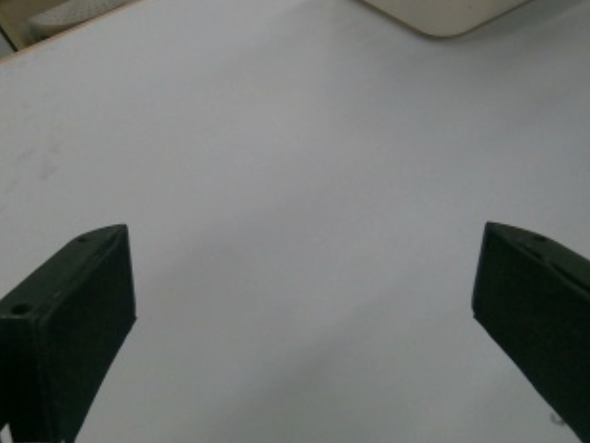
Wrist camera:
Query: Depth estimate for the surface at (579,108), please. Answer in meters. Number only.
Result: 0.217
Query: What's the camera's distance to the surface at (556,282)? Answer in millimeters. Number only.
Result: 76
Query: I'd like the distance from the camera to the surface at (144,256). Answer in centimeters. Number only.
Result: 19.5
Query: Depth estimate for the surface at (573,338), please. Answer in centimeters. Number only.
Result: 7.3
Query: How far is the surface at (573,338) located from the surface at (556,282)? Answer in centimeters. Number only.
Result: 0.9
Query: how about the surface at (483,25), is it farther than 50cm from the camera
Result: Nope.
